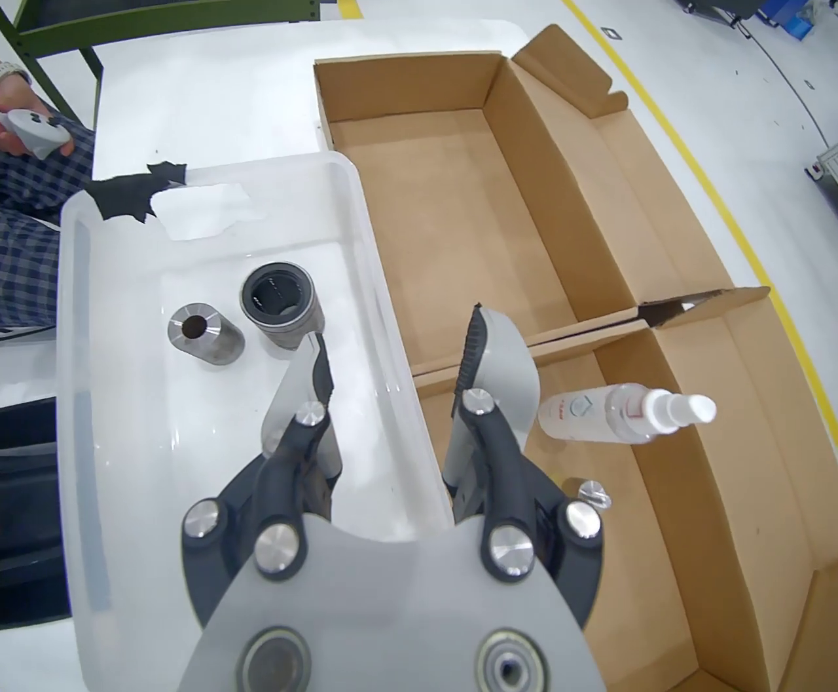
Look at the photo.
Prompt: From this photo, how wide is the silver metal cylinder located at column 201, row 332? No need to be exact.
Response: Around 4 cm across.

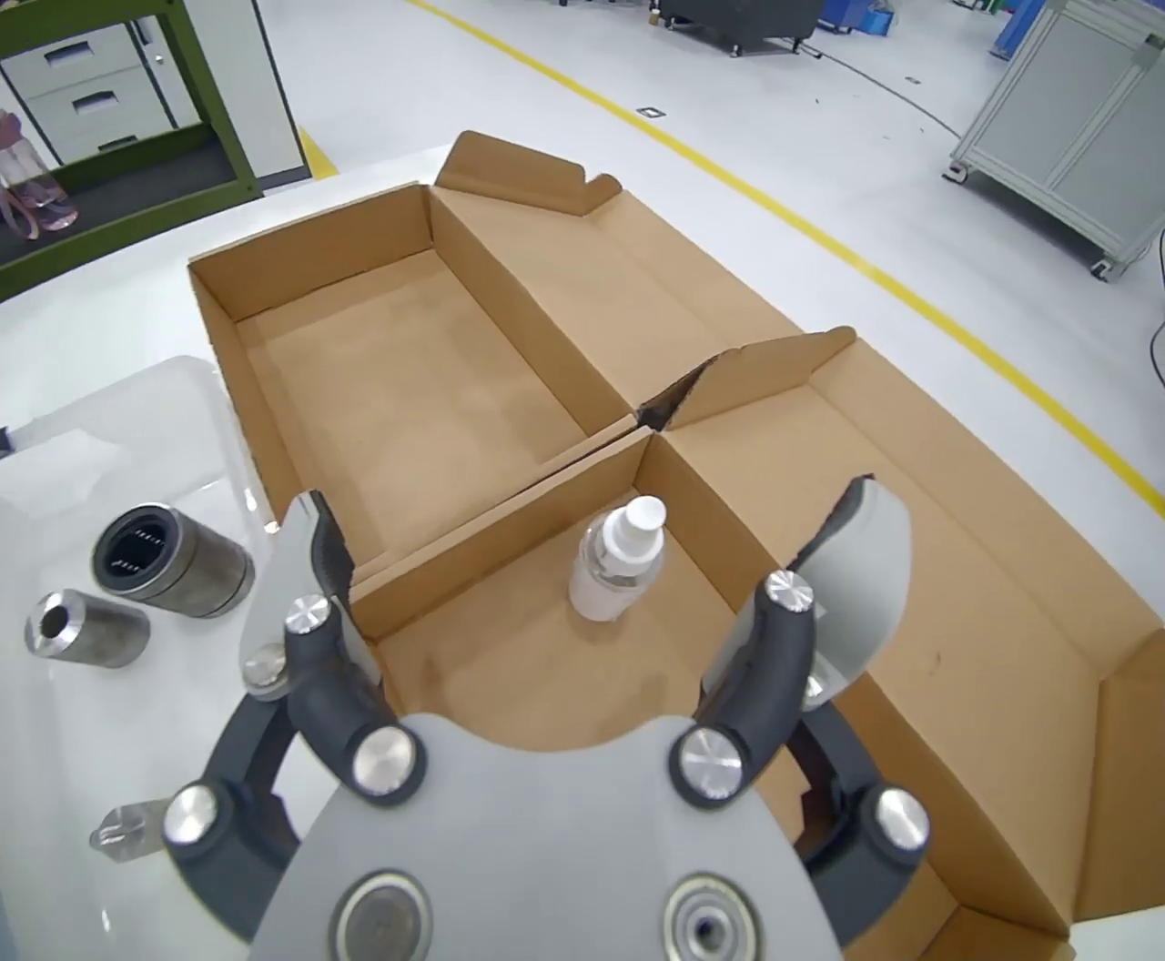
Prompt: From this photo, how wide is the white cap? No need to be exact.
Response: Around 3 cm across.

